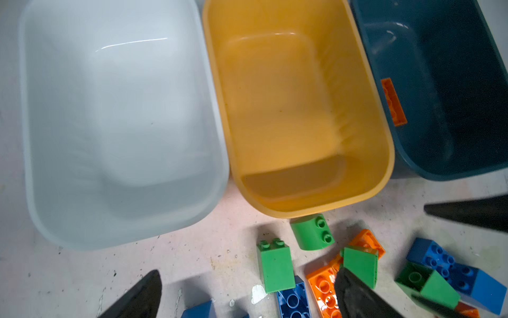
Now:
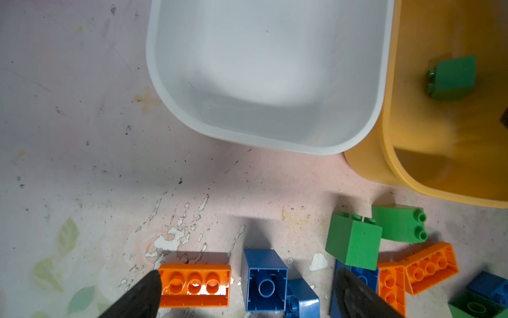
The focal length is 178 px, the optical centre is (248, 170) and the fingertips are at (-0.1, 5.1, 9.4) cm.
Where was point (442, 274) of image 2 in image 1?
[373, 258]
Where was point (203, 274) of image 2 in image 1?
out of view
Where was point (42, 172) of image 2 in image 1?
out of view
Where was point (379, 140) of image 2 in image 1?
[241, 178]
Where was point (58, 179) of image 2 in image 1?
[11, 315]
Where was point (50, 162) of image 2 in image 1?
[3, 304]
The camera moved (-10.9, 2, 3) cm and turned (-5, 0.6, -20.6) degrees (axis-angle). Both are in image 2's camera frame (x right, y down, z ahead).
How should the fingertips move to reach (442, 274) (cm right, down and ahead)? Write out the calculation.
In image 1: (373, 258)
Lens distortion: small
With the camera's turn undone = (373, 258) rotated by (5, -0.6, 20.6) degrees = (330, 275)
Shift in x = 330 − 442 = -112 px
Pixels from centre = 330 − 248 = 82 px
Depth = (focal length × move right − pixels from centre × move ahead) / shift = (178 × (-10.9) − 82 × 3) / (-112) = (-1940.2 − 246) / (-112) = -2186.2 / (-112) = 19.5 cm
Right of the camera ≈ 21.4 cm
Down from the camera ≈ 10.5 cm
From the fingertips = (right, down, depth) − fingertips = (21.4, 10.5, 19.5) − (-0.1, 5.1, 9.4) = (21.5, 5.4, 10.1) cm
Is that point where the fingertips would close? no
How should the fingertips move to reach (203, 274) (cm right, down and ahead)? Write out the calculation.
In image 1: out of view, so can't triangulate
Depth by eye ≈ 16.3 cm
Right of the camera ≈ -4.1 cm
Down from the camera ≈ 8.9 cm
From the fingertips = (right, down, depth) − fingertips = (-4.1, 8.9, 16.3) − (-0.1, 5.1, 9.4) = (-4.0, 3.8, 6.9) cm
Is that point where the fingertips would close? no
